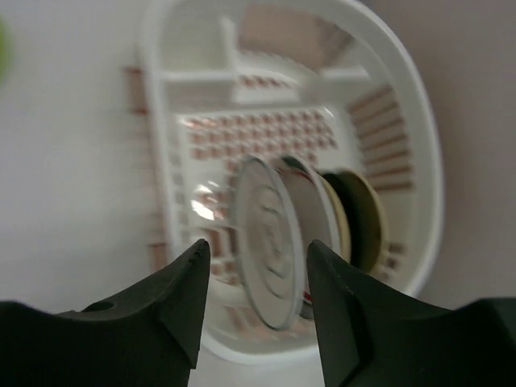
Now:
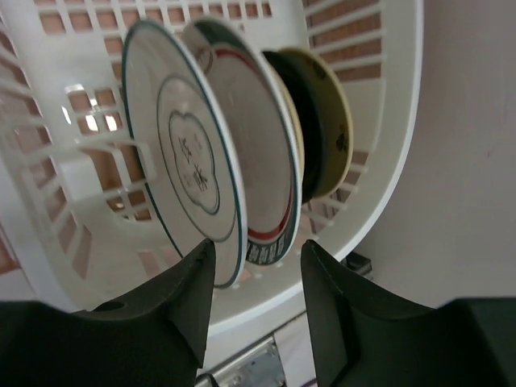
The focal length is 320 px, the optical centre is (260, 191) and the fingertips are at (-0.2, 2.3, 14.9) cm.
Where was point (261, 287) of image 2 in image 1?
[313, 338]
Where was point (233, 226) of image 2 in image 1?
[290, 285]
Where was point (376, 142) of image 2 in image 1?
[410, 238]
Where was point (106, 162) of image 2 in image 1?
[216, 239]
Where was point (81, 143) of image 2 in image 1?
[204, 224]
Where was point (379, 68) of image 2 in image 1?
[409, 185]
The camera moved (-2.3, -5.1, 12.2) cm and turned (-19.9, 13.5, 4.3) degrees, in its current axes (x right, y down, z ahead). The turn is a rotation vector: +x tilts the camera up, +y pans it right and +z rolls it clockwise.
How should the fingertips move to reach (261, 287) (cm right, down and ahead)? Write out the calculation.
Match in image 1: (313, 338)
Lens distortion: small
With the camera's turn undone = (313, 338) rotated by (19.9, -13.5, -4.3) degrees = (241, 215)
Parallax in y = 215 - 287 = -72 px
Pixels from centre = 215 - 191 = 24 px
Depth = (focal length * move down - pixels from centre * move ahead) / parallax = (320 * (-5.1) - 24 * 12.2) / (-72) = (-1632 - 292.8) / (-72) = -1924.8 / (-72) = 26.7 cm
Right of the camera = (x - centre x) * depth / focal length = (261 - 260) * 26.7 / 320 = 0.1 cm
Down from the camera = (y - centre y) * depth / focal length = (287 - 191) * 26.7 / 320 = 8.0 cm
Offset = (right, down, depth) - fingertips = (0.1, 8.0, 26.7) - (-0.2, 2.3, 14.9) = (0.3, 5.7, 11.8) cm
Between the fingers? no
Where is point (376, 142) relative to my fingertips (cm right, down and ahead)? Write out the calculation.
Match in image 1: (410, 238)
Lens distortion: small
With the camera's turn undone = (410, 238) rotated by (19.9, -13.5, -4.3) degrees = (326, 118)
Parallax in x = 326 - 376 = -50 px
Pixels from centre = 326 - 260 = 66 px
Depth = (focal length * move right - pixels from centre * move ahead) / parallax = (320 * (-2.3) - 66 * 12.2) / (-50) = (-736 - 805.2) / (-50) = -1541.2 / (-50) = 30.8 cm
Right of the camera: about 11.3 cm
Down from the camera: about -4.8 cm
Offset = (right, down, depth) - fingertips = (11.3, -4.8, 30.8) - (-0.2, 2.3, 14.9) = (11.5, -7.1, 15.9) cm
Between the fingers? no
